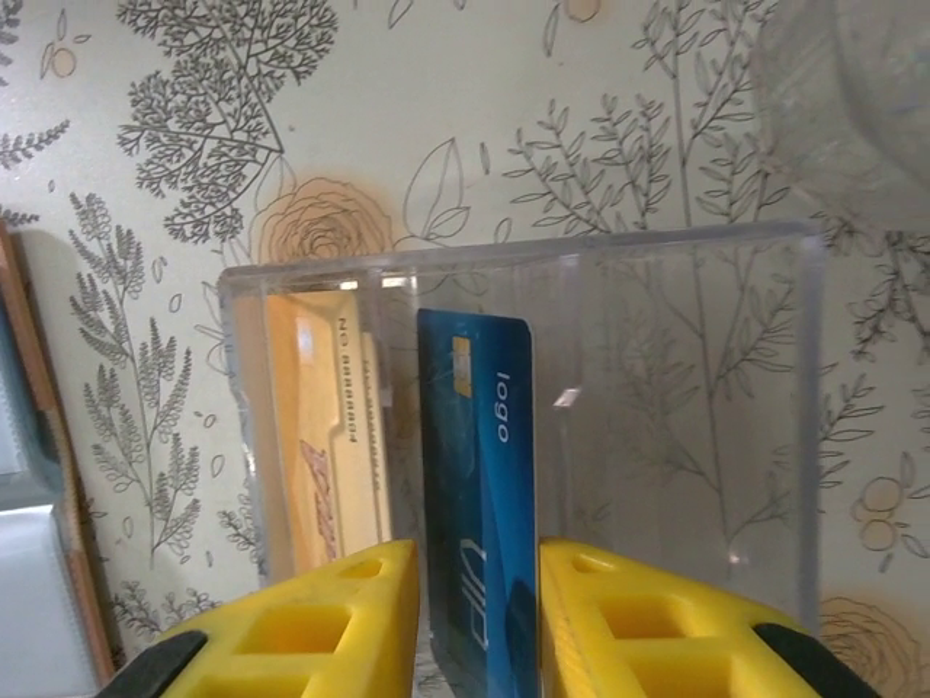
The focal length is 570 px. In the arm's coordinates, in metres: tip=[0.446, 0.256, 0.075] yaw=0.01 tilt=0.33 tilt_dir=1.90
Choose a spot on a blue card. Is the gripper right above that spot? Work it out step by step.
Blue card: at (474, 466)
Going straight down, the gripper lands at: (478, 556)
Error right in the picture: about -0.001 m
Error up in the picture: about 0.014 m
Picture right, in the arm's axes = (cos(yaw), sin(yaw)) = (cos(0.01), sin(0.01)) = (1.000, 0.010)
Picture up, in the arm's axes = (-sin(yaw), cos(yaw)) = (-0.010, 1.000)
Move = error right * picture right + error up * picture up = -0.001 * (1.000, 0.010) + 0.014 * (-0.010, 1.000) = (-0.001, 0.014) m
Target = tip + move = (0.446, 0.256) + (-0.001, 0.014) = (0.445, 0.270) m
Distance to move = sqrt((-0.001)^2 + 0.014^2) = 0.014 m
Lined up (within 0.02 m)? 0.014 < 0.02, so yes
